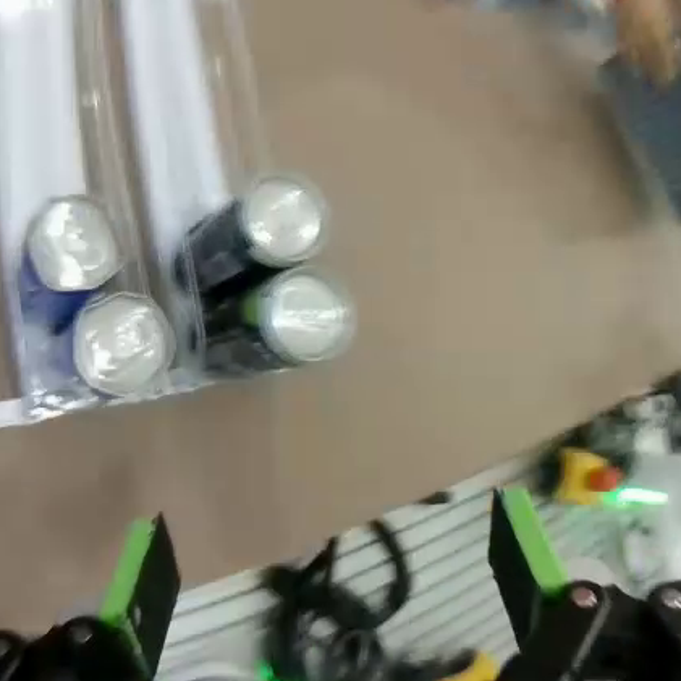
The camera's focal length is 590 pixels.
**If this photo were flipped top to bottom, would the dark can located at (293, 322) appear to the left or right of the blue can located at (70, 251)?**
Right.

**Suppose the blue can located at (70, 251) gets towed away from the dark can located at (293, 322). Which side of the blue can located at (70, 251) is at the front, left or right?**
Left.

